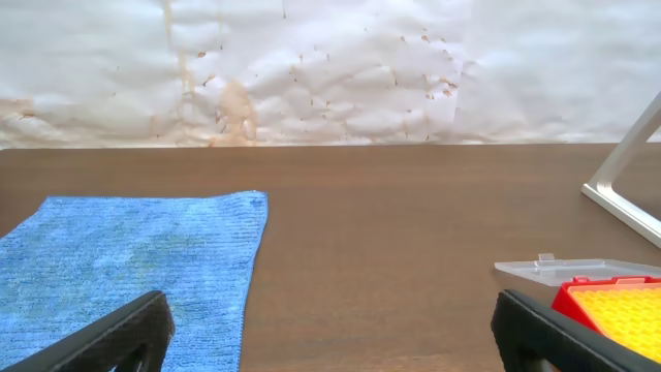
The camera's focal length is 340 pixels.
[request] The tip box at (x=620, y=309) or the stand leg at (x=619, y=206): which one is nearer the camera?
[reply] The tip box.
[request] Which is the more faraway one, the spot at pixel (x=402, y=336) or the cloth at (x=125, y=270)?
[reply] The cloth at (x=125, y=270).
[request] From where the camera sits, does the spot at pixel (x=380, y=28) lie nearer than the spot at pixel (x=120, y=230)?
[reply] Nope.
[request] Depth reading at the spot at pixel (x=362, y=349)? A rough figure will do.
[reply] 27 cm.
[request] is the spot at pixel (x=530, y=149) nearer to camera compared to the spot at pixel (x=422, y=181)
[reply] Nope.
[request] Straight-line distance, the spot at pixel (x=422, y=181) to the cloth at (x=125, y=270)? A rough figure will do.
[reply] 40 cm.
[request] If I'm looking through this camera, how far away is the spot at pixel (x=33, y=130)? A rough figure will do.
[reply] 58 cm.
